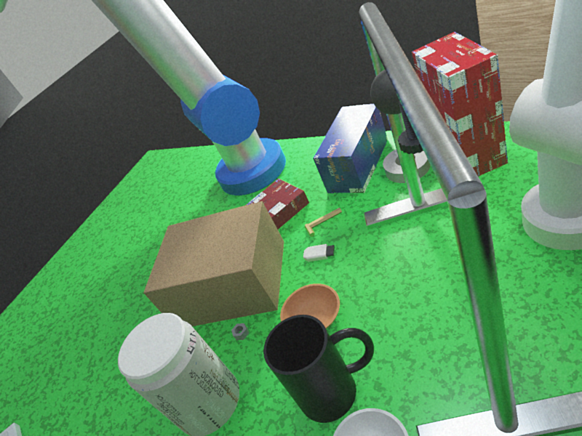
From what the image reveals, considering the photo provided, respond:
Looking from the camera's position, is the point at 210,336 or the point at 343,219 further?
the point at 343,219

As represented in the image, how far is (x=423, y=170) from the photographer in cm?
72.4

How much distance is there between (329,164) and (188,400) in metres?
0.404

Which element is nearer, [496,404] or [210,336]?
[496,404]

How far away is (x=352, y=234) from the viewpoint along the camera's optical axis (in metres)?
0.693

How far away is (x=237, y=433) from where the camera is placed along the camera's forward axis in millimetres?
528

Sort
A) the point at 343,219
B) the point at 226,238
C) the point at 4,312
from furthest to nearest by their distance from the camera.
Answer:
the point at 4,312, the point at 343,219, the point at 226,238

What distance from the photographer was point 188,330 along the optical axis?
49.7cm

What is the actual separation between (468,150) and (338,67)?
213.7 centimetres

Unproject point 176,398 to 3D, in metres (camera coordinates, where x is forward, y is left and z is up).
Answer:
(0.484, 0.118, -0.186)

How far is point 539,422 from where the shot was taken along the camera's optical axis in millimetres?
416

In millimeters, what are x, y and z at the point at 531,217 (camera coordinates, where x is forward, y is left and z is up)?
(552, -282, 0)

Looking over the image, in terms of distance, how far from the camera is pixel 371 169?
77.2 cm

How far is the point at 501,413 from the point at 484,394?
0.068 metres

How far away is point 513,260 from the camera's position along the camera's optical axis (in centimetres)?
56.0

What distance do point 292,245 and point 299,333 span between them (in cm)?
23.6

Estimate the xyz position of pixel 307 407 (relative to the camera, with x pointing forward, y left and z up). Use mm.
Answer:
(482, -17, -194)

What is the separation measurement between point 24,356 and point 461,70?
0.787 m

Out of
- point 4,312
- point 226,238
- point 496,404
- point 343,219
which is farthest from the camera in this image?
point 4,312

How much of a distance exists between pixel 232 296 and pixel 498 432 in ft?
1.129

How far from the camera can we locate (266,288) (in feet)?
2.027

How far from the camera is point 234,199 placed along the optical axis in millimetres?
875
